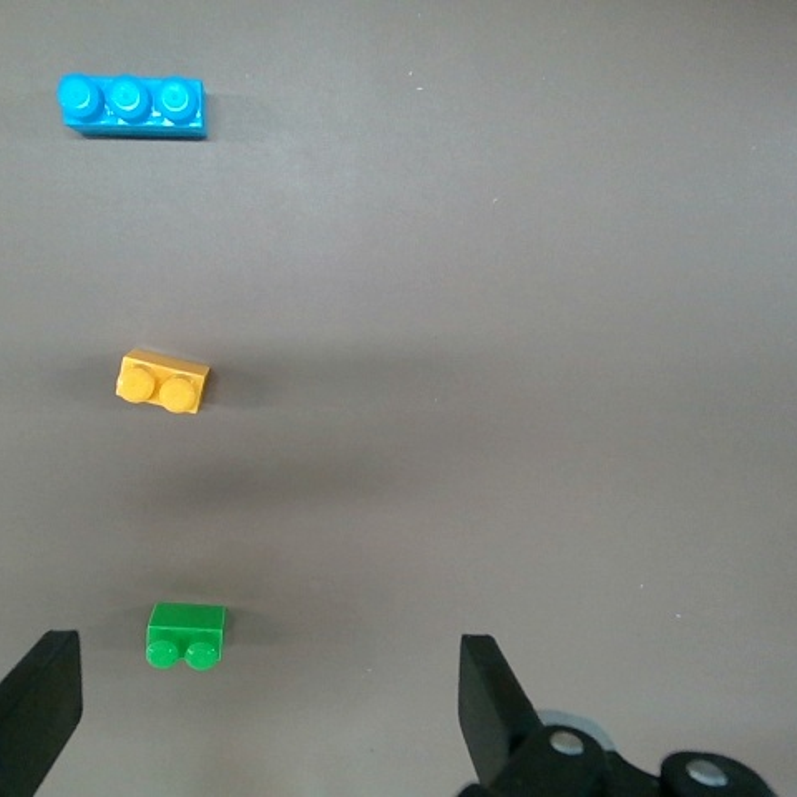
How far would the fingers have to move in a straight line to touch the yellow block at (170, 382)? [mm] That's about 333 mm.
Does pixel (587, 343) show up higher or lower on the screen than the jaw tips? Pixel (587, 343) is higher in the frame.
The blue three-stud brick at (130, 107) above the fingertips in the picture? Yes.
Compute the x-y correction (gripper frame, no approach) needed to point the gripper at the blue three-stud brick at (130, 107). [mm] Move the gripper 114 mm to the left and 240 mm up.
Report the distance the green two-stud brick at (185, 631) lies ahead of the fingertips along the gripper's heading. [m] Around 0.360 m forward.
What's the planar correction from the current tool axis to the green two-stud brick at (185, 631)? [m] The in-plane displacement from the gripper axis to the green two-stud brick at (185, 631) amounts to 0.098 m to the left and 0.159 m down.
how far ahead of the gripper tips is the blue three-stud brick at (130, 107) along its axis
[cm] Approximately 29.0 cm.
